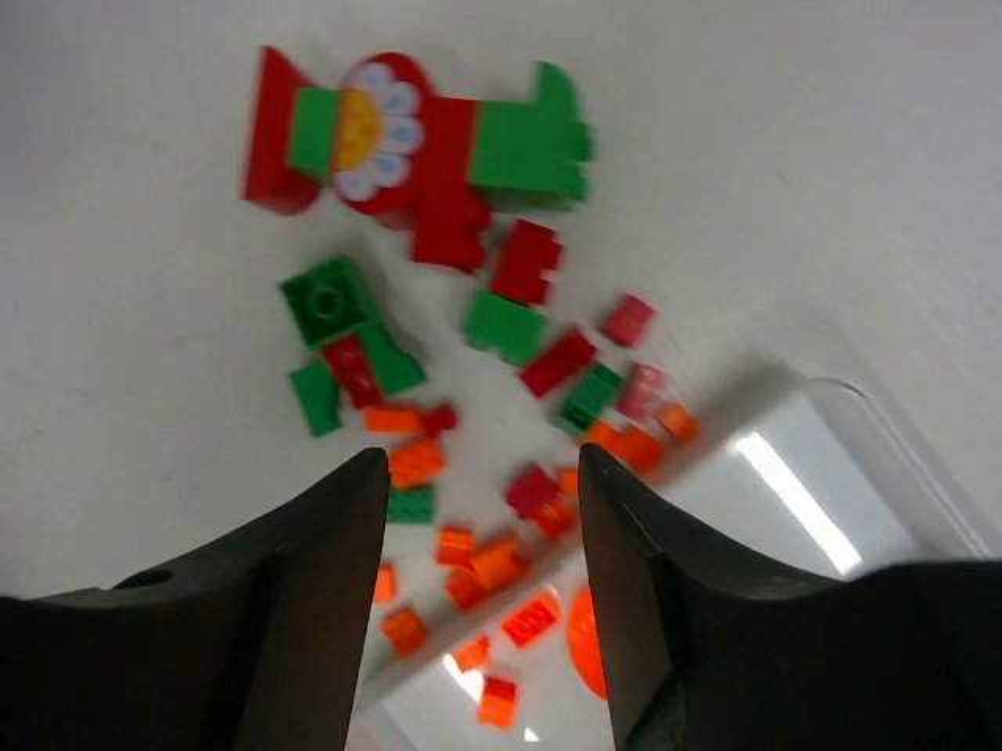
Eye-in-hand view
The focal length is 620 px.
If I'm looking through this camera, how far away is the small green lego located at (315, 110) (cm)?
24.6 cm

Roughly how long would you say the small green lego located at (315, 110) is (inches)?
1.4 in

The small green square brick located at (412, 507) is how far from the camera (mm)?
280 mm

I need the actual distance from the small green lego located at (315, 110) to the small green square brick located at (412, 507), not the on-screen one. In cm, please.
17.2 cm

